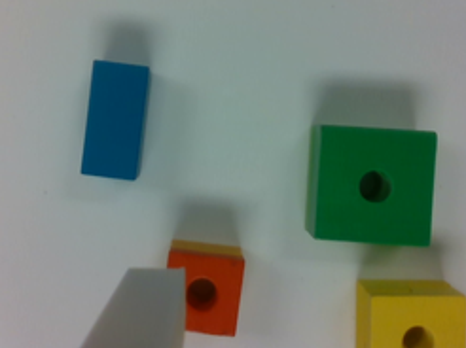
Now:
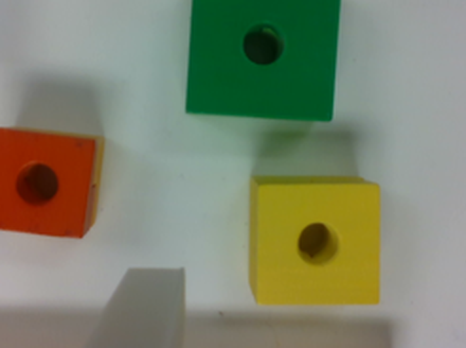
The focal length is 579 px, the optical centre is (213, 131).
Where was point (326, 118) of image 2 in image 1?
[425, 244]
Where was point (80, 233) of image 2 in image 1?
[233, 332]
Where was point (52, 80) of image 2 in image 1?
[201, 203]
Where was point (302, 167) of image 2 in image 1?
[398, 272]
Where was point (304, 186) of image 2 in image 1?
[407, 297]
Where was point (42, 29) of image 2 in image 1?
[194, 163]
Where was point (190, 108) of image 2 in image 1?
[318, 235]
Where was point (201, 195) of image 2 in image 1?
[317, 294]
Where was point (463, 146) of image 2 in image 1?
out of view
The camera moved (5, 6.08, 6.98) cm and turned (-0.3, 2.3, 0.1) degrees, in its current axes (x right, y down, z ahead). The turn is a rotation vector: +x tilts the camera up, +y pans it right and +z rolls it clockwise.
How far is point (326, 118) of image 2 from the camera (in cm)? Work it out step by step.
In image 1: (425, 244)
Lens distortion: small
Without the rotation = (425, 244) rotated by (0.3, -2.3, -0.1) degrees = (399, 239)
Disparity in y = 239 - 118 = 121 px
Pixels from centre = 239 - 131 = 108 px
Depth = (focal length * move down - pixels from centre * move ahead) / disparity = (579 * 6.08 - 108 * 6.98) / 121 = (3520.32 - 753.84) / 121 = 2766.48 / 121 = 22.9 cm
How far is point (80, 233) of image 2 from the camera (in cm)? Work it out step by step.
In image 1: (233, 332)
Lens distortion: small
Without the rotation = (233, 332) rotated by (0.3, -2.3, -0.1) degrees = (210, 328)
Disparity in x = 210 - 80 = 130 px
Pixels from centre = 210 - 213 = -3 px
Depth = (focal length * move right - pixels from centre * move ahead) / disparity = (579 * 5 - (-3) * 6.98) / 130 = (2895 - (-20.94)) / 130 = 2915.94 / 130 = 22.4 cm
